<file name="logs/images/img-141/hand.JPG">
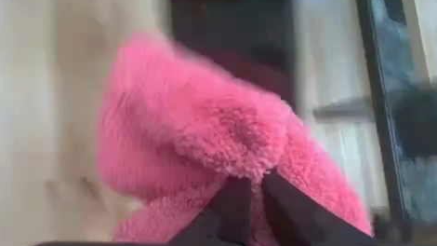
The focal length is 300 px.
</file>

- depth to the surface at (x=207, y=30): 32.2 cm
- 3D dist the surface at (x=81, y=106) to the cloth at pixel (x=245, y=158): 18.4 cm
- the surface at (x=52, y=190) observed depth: 20.9 cm
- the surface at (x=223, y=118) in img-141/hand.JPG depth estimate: 9.1 cm
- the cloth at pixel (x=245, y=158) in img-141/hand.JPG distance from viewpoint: 8.8 cm
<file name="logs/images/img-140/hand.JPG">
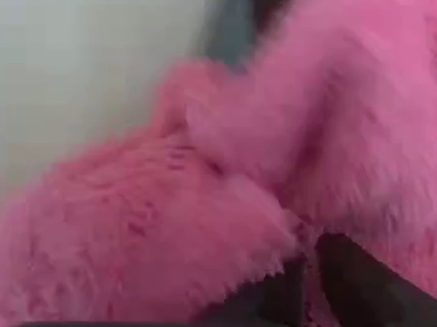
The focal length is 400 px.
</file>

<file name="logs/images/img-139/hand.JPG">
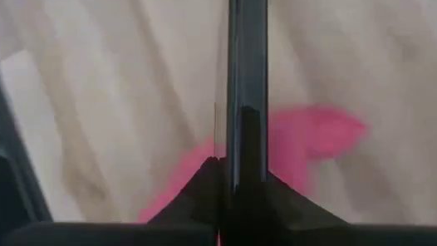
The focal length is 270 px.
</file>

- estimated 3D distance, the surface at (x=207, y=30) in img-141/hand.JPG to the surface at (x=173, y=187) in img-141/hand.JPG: 26.0 cm
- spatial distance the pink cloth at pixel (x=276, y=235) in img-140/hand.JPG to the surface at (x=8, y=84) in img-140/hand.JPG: 7.7 cm
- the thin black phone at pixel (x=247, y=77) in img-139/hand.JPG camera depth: 6.8 cm
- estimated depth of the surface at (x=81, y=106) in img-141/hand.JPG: 23.1 cm
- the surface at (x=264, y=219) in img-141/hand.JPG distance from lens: 8.6 cm
